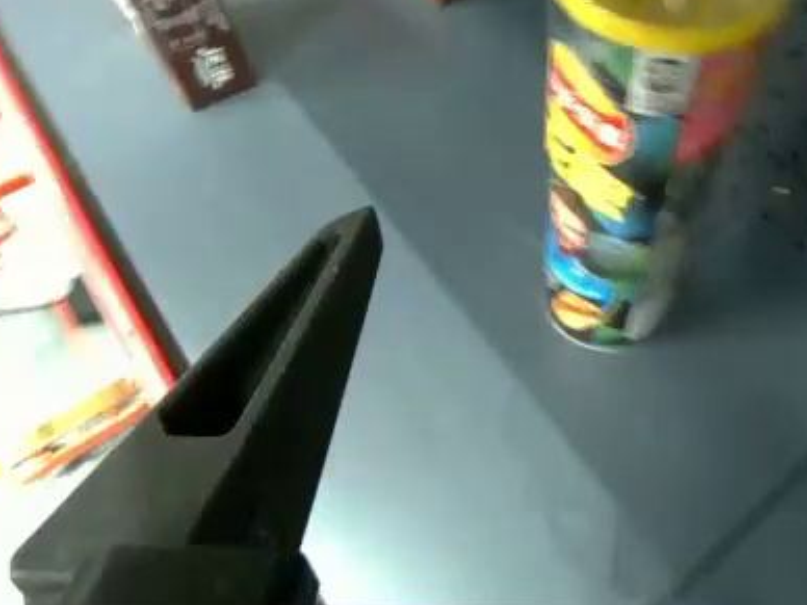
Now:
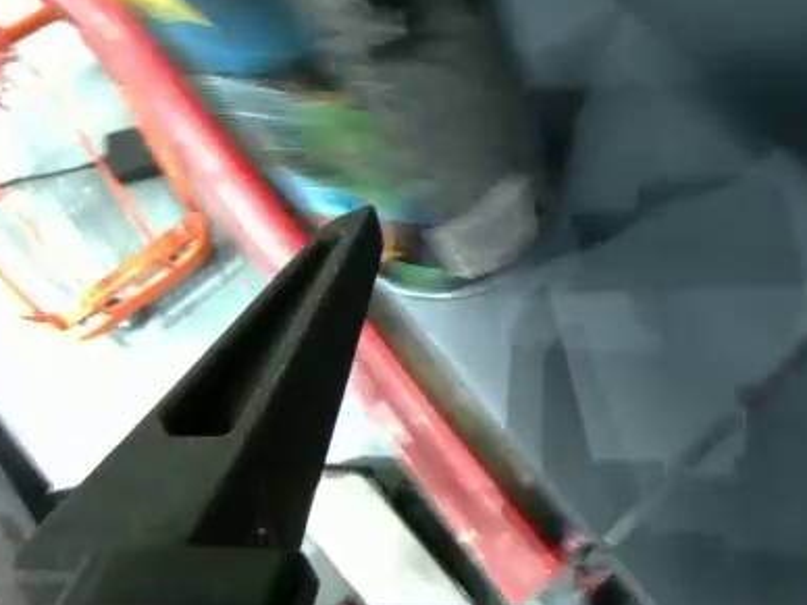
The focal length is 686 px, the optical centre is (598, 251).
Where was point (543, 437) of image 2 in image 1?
out of view
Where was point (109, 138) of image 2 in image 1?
[75, 281]
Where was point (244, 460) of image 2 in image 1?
on the gripper
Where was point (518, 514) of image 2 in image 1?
out of view
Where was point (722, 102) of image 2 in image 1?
[585, 444]
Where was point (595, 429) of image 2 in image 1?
out of view
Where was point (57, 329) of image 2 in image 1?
out of view
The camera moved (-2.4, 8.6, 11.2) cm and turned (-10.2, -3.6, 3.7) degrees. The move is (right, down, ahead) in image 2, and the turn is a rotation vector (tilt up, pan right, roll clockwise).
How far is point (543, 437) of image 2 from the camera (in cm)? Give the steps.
Same point in image 1: out of view, so can't triangulate
Depth by eye ≈ 19.3 cm
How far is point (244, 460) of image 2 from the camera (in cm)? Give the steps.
Same point in image 1: it moves with the camera, so can't triangulate
Depth by eye ≈ 7.4 cm
